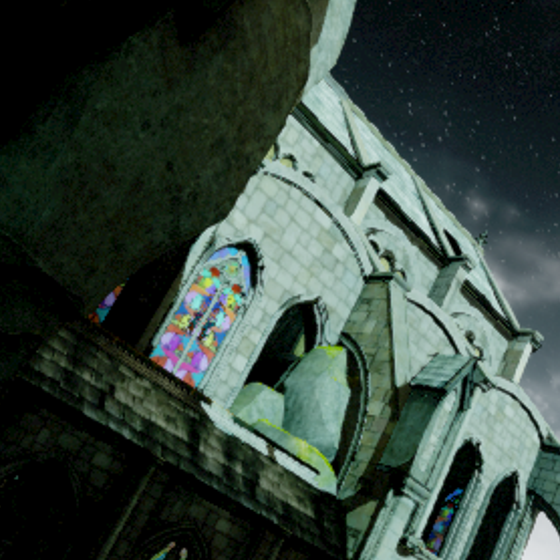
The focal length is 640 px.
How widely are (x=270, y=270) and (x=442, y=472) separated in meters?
9.45

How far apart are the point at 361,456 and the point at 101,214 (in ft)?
33.8

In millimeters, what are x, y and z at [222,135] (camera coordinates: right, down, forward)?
(-865, -2092, 9640)

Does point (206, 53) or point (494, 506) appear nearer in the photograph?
point (206, 53)

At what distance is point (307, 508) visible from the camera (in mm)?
14631

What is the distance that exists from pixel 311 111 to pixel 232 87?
14.6 m

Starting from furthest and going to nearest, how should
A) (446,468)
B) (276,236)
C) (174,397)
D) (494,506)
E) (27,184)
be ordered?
(494,506), (446,468), (276,236), (174,397), (27,184)

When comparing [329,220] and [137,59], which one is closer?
[137,59]

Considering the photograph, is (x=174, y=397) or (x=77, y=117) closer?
(x=77, y=117)

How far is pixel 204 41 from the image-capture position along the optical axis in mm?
8625

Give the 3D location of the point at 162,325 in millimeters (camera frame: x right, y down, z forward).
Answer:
(-3039, 1171, 16293)

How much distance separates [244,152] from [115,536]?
705 centimetres

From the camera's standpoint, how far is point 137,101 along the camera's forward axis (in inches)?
321

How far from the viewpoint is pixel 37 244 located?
25.0ft

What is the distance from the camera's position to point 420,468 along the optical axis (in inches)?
594

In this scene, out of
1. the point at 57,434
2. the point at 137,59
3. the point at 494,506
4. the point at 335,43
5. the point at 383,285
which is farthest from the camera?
the point at 494,506

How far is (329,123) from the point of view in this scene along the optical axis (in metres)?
26.0

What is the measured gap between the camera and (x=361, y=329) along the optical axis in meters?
19.3

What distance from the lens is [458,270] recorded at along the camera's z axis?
27087 mm

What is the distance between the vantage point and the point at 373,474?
51.0 ft

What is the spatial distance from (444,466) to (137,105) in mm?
17628

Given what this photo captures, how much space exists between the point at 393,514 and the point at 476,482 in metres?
10.4

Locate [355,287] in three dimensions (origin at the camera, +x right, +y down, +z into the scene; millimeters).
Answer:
(2304, 256, 20305)
